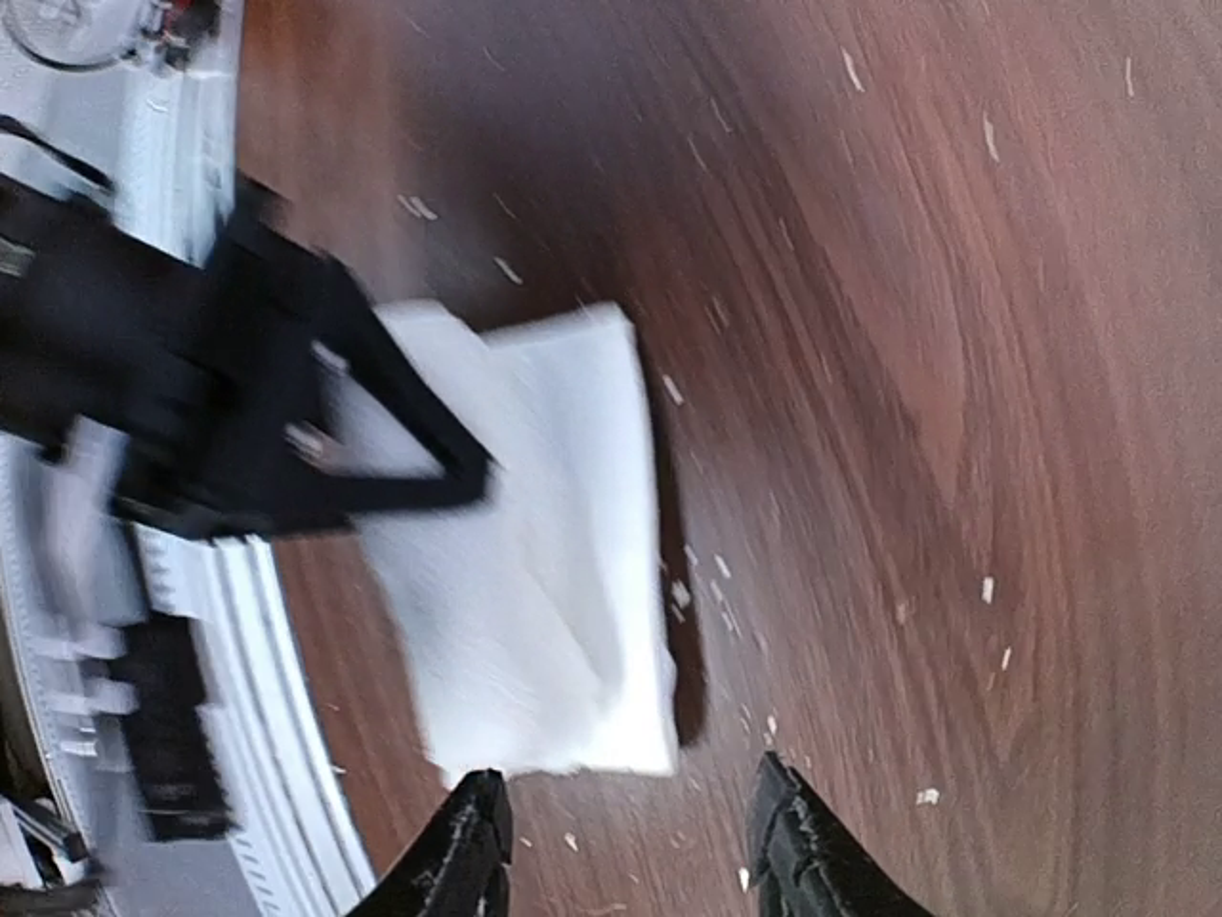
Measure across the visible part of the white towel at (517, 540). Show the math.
True span: about 8.2 cm
Endpoints: (368, 555), (655, 527)
Span in pixels = sqrt((655 - 368)^2 + (555 - 527)^2) = 288 px
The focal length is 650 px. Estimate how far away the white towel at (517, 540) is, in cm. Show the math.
Depth = focal length * true span / span in pixels = 650 * 8.2 / 288 = 18.5 cm
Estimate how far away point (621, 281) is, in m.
0.197
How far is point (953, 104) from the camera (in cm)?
15.6
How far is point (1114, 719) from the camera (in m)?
0.141
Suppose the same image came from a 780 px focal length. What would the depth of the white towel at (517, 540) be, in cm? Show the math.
Depth = focal length * true span / span in pixels = 780 * 8.2 / 288 = 22.2 cm
